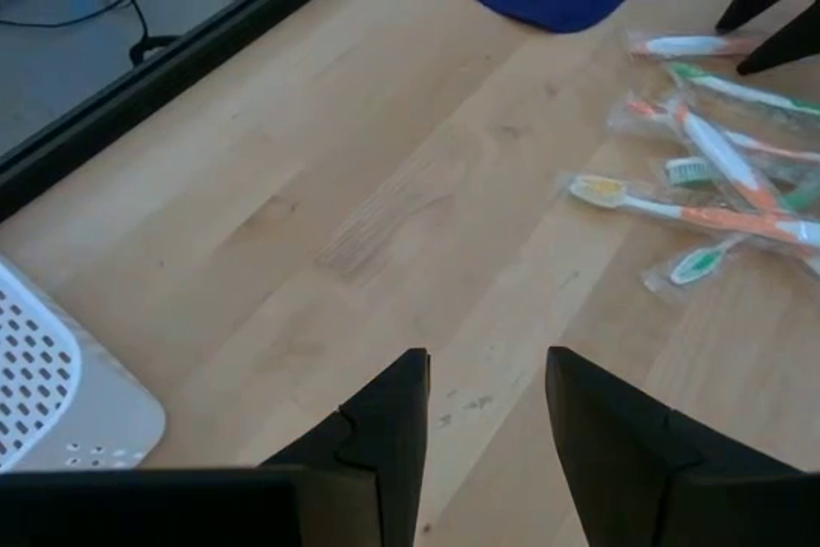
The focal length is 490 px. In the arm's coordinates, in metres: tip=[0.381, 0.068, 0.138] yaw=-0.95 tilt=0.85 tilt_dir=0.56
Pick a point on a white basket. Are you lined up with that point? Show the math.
White basket: pixel (9, 382)
Where the gripper would land if lowered straight down: (439, 462)
Gap right in the picture ~ -0.214 m
Gap up in the picture ~ 0.035 m
Picture right, in the arm's axes = (cos(yaw), sin(yaw)) = (cos(-0.95), sin(-0.95)) = (0.582, -0.813)
Picture up, in the arm's axes = (-sin(yaw), cos(yaw)) = (0.813, 0.582)
Move = gap right * picture right + gap up * picture up = -0.214 * (0.582, -0.813) + 0.035 * (0.813, 0.582) = (-0.096, 0.194) m
New position = tip + move = (0.381, 0.068) + (-0.096, 0.194) = (0.285, 0.262) m
Length of the move = sqrt((-0.096)**2 + 0.194**2) = 0.216 m
Lined up (within 0.02 m)? 0.216 >= 0.02, so no
